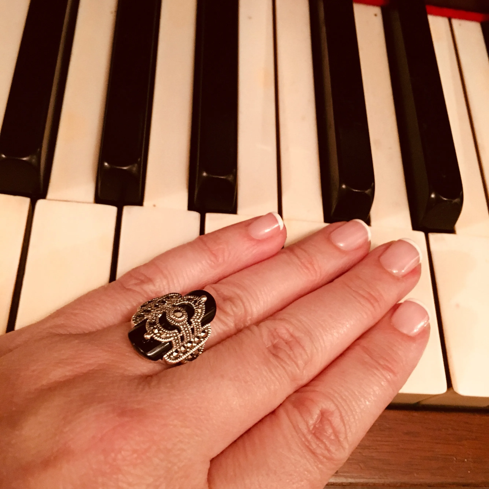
- Which has the lower depth value, the black onyx ring near (x=173, y=326) or the white piano key near (x=380, y=121)?
a) the white piano key b) the black onyx ring
- b)
- I want to know how far the surface at (x=121, y=143) is from the camera.
a) 23.7 cm b) 15.7 cm
- b)
- Which of the surface at (x=452, y=206) or the surface at (x=165, y=337) is the shorter distance from the camera?
a) the surface at (x=452, y=206) b) the surface at (x=165, y=337)
- b)
- Quick one: depth of the surface at (x=87, y=247)?
a) 23.6 cm b) 15.4 cm c) 10.0 cm
- b)
- Now find how far the white piano key near (x=380, y=121) is from the black onyx ring near (x=173, y=326).
a) 5.3 cm b) 8.7 cm
- b)
- Find the distance between the surface at (x=452, y=206) and the surface at (x=121, y=143).
a) 8.8 cm b) 5.8 cm
- a)
